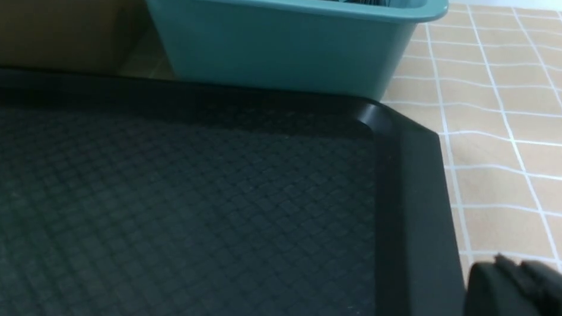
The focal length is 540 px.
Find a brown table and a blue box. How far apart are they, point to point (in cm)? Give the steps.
Brown table: at (561, 133), depth ~ 42.2 cm
Blue box: at (275, 50), depth ~ 39.9 cm
Gap across the image ~ 23.0 cm
Depth gap = 42.2 - 39.9 = 2.3 cm
Straight-line distance = sqrt(gap across the image**2 + depth gap**2) = sqrt(23.0**2 + 2.3**2) = 23.1 cm
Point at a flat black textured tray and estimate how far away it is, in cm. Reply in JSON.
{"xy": [157, 204], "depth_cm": 33.8}
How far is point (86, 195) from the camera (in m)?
0.342
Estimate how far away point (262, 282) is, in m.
0.293
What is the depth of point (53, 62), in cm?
43.7
